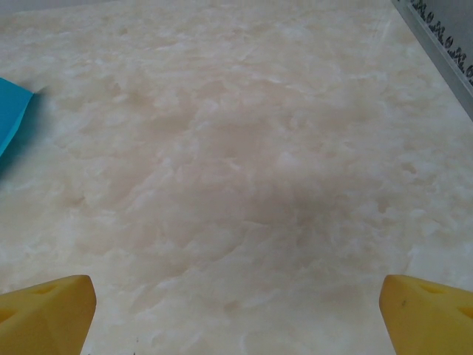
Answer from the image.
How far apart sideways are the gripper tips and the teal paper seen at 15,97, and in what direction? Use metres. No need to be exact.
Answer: 0.23 to the left
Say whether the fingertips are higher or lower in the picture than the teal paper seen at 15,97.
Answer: lower
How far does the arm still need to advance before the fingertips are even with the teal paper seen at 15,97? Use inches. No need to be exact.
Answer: 10
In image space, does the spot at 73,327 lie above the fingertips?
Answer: no
